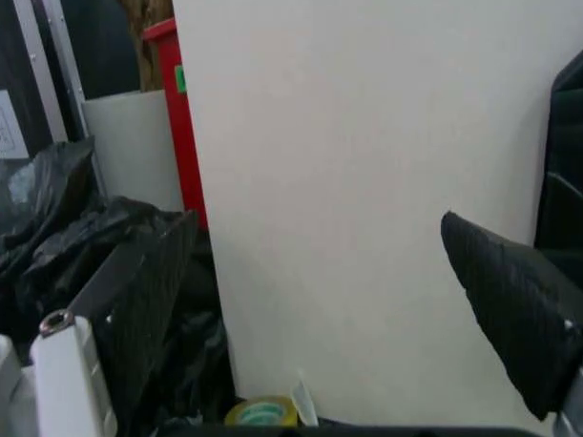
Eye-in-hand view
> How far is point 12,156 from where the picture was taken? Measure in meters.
Around 0.650 m.
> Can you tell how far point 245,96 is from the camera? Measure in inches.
It's roughly 17.1 in from the lens.
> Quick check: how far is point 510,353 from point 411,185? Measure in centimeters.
Just about 31.7 cm.
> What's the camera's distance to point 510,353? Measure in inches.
Around 3.5 in.
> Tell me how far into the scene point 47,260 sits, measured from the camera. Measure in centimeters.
Close to 36.2 cm.
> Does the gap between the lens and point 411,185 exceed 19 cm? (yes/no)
yes
